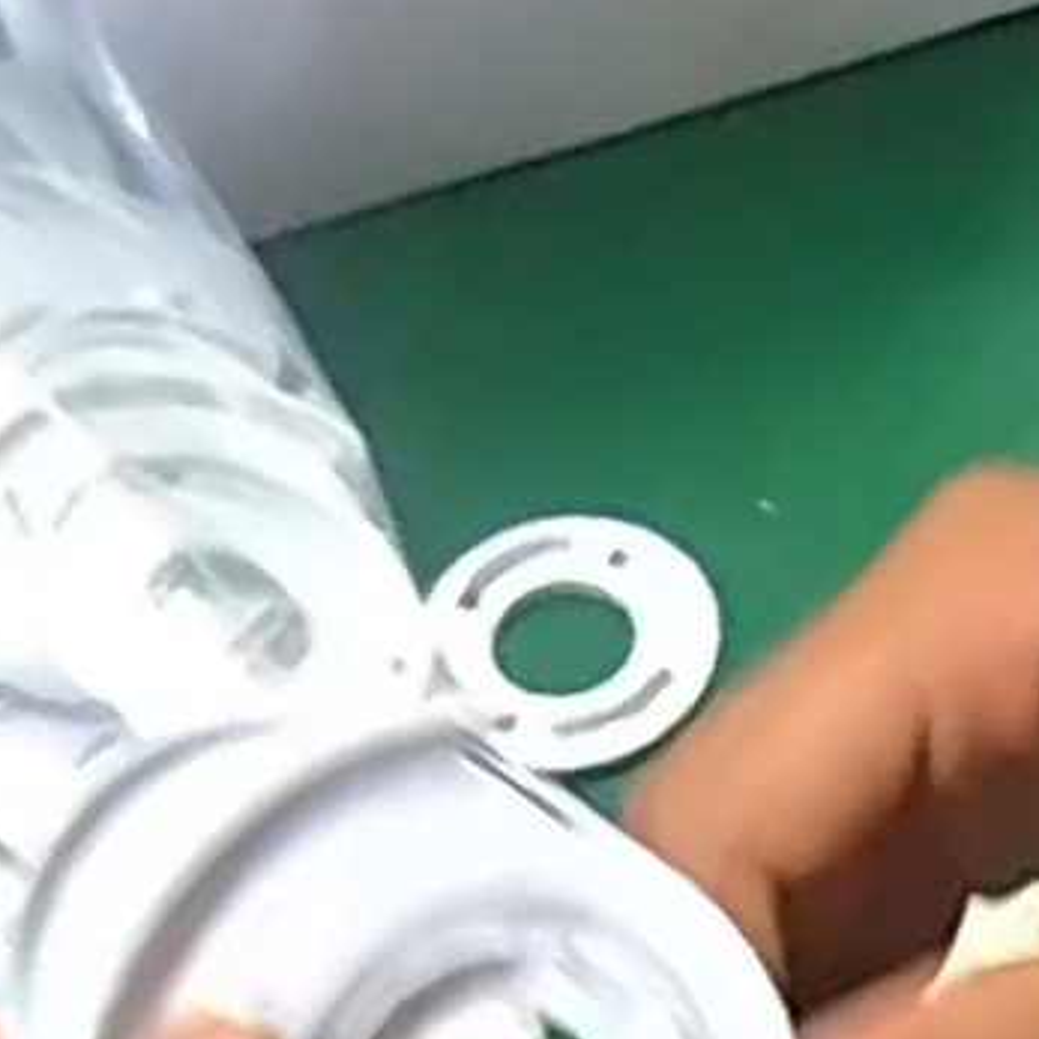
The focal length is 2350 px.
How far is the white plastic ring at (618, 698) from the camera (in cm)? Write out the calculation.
Edge pixels: (431, 635), (724, 635)
Physical size ≈ 4.3 cm
Apparent size = 724 - 431 = 293 px
Distance = focal length · physical size / apparent size = 2350 · 4.3 / 293 = 34.5 cm
